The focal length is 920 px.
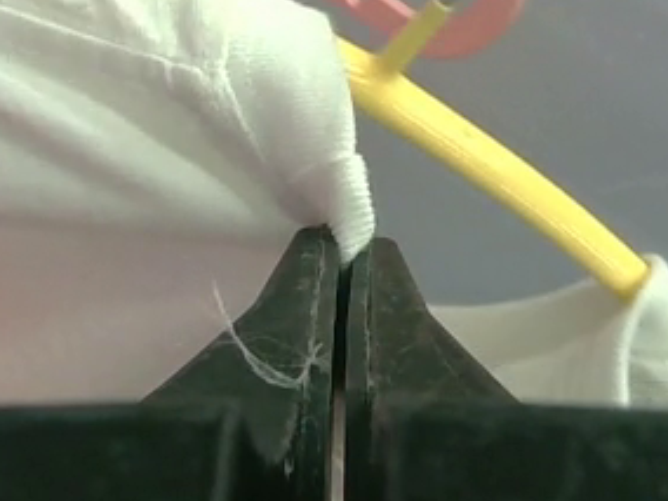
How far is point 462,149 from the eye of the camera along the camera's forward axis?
6.37 inches

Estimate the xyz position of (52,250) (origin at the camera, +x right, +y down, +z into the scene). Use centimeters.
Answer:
(-5.0, 0.0, 16.7)

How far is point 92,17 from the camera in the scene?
141 mm

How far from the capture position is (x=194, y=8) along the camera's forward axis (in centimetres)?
14.1

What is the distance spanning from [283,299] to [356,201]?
33mm

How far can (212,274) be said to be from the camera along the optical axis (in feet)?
0.527

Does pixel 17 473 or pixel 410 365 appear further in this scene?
pixel 410 365

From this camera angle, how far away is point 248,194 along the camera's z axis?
0.150 m

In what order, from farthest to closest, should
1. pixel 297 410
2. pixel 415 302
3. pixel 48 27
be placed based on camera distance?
pixel 48 27
pixel 415 302
pixel 297 410

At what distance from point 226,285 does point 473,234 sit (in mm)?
612

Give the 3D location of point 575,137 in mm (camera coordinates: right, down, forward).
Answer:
(175, -82, 662)

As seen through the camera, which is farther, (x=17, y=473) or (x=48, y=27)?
(x=48, y=27)

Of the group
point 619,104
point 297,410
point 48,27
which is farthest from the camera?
point 619,104

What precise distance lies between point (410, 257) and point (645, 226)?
0.204 metres

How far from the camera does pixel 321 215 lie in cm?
14.2

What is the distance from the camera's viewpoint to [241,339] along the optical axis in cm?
9.7

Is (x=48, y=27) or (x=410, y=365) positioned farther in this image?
(x=48, y=27)

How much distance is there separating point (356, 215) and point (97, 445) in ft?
0.346

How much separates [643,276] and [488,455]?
5.99 inches

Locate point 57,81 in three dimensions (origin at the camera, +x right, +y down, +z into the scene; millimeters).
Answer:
(-44, -27, 147)

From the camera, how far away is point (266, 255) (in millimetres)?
154

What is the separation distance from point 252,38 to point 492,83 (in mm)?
541

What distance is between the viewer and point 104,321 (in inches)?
6.82
